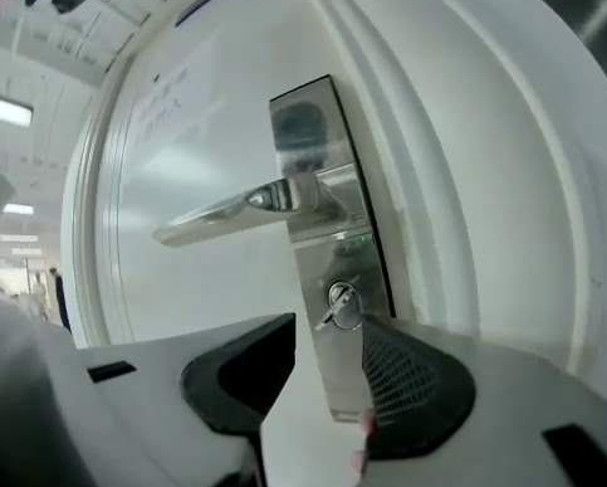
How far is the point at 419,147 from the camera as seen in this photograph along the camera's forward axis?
9.1 centimetres

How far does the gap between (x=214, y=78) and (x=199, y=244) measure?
0.238 metres

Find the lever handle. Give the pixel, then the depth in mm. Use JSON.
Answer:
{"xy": [240, 207], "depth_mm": 96}

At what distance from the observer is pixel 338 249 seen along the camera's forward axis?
0.440 feet

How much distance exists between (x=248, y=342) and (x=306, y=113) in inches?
6.84

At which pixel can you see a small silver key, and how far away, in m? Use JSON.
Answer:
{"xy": [342, 303], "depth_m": 0.136}

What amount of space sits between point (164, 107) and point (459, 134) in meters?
0.438

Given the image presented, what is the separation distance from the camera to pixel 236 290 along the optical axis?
0.187m

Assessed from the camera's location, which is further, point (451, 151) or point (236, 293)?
point (236, 293)

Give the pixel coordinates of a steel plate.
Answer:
(318, 171)

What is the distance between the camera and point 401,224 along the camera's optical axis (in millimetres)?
124

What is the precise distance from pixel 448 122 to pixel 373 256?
0.098m

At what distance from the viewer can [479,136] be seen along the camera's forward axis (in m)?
0.070

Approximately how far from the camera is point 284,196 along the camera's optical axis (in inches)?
3.53

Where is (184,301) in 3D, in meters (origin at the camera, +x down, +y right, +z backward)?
(0.077, -0.154, -0.226)

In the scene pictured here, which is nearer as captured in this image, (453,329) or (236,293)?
(453,329)

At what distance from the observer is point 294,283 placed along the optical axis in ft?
0.529

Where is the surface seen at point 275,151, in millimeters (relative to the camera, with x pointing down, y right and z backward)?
(-85, -27, -165)

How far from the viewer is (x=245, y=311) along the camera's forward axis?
184mm

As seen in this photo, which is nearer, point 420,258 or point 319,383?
point 420,258
